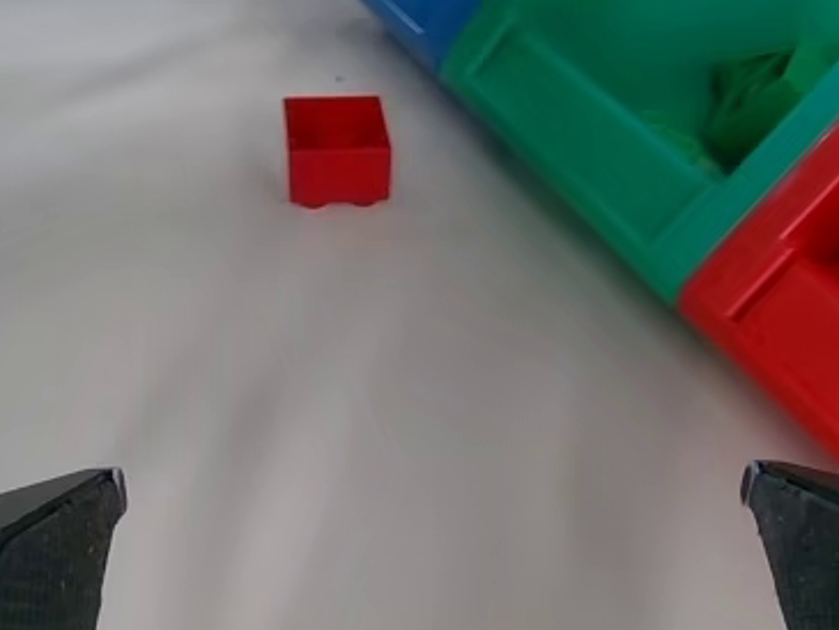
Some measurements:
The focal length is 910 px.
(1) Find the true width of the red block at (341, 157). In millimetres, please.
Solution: 30 mm
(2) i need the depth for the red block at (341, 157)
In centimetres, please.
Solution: 27.2 cm
